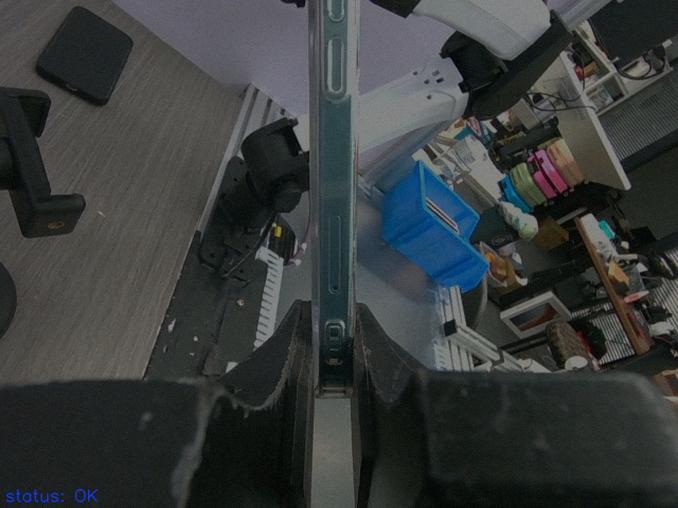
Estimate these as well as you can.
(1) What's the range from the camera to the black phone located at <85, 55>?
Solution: The depth is 49.7 centimetres.
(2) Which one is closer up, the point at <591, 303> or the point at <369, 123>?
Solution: Going with the point at <369, 123>.
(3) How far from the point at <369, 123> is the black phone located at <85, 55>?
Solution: The distance is about 35.6 centimetres.
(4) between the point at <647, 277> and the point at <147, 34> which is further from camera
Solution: Probably the point at <647, 277>.
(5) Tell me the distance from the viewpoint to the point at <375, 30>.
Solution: The depth is 65.8 centimetres.
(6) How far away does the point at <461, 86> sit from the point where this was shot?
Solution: Roughly 45.3 centimetres.
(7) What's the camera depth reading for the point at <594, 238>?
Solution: That's 281.1 centimetres.
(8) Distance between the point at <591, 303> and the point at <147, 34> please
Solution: Roughly 346.2 centimetres.
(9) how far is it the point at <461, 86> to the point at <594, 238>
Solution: I'd say 285.3 centimetres.
